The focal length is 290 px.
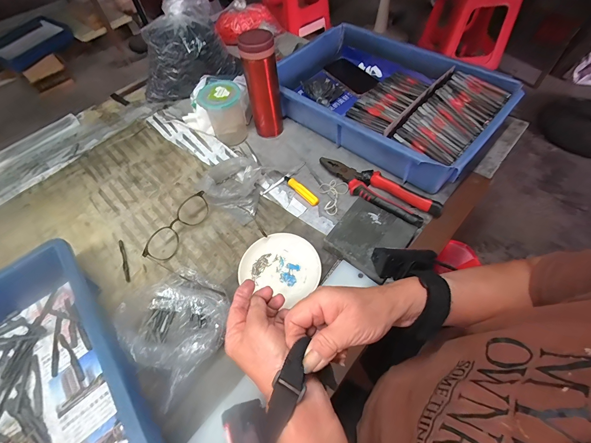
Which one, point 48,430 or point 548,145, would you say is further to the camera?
point 548,145

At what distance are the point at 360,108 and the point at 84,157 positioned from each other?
0.583 metres

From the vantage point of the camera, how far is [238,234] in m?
0.493

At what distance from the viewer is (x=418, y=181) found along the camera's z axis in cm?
49.7

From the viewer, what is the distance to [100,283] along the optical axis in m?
0.452

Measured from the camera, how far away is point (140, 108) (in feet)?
2.300

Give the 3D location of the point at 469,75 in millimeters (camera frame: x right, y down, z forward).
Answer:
(340, -285, 576)

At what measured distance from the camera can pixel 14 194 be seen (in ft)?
1.854

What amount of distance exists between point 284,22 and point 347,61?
1629mm

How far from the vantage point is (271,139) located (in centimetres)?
62.4

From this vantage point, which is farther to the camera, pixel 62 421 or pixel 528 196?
pixel 528 196

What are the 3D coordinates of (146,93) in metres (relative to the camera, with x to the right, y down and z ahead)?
(-0.362, -0.310, 0.715)

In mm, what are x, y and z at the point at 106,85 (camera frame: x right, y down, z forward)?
(-1343, -968, 2092)

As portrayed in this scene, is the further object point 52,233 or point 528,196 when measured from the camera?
point 528,196

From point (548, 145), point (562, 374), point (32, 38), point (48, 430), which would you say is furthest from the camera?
point (32, 38)

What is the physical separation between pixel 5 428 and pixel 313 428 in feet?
1.277

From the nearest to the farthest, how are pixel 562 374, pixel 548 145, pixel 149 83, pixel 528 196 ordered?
1. pixel 562 374
2. pixel 149 83
3. pixel 528 196
4. pixel 548 145

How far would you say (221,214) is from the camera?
1.697ft

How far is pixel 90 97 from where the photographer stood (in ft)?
6.806

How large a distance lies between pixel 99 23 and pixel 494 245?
2648 mm

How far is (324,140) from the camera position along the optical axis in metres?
0.604

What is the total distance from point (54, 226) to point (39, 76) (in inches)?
81.33

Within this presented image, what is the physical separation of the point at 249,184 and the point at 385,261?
0.273 m
